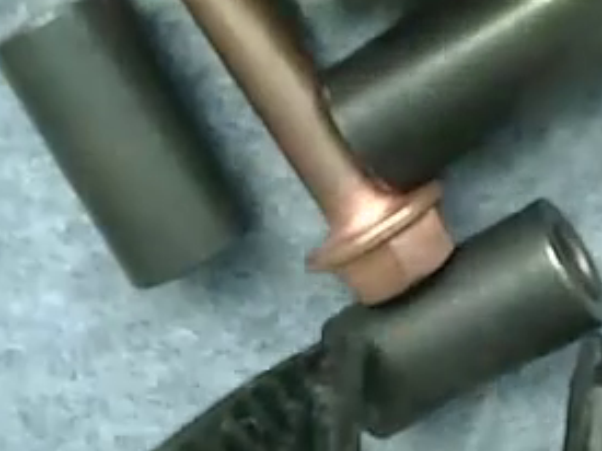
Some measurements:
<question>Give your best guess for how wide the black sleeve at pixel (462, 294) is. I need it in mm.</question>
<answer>Around 15 mm across.</answer>
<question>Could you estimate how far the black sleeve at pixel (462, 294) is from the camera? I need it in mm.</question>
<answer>Roughly 119 mm from the viewpoint.</answer>
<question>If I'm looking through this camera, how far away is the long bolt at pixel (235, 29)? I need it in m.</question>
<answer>0.116 m or so.</answer>
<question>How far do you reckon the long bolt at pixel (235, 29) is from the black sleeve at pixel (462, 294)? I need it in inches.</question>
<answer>About 1.6 in apart.</answer>
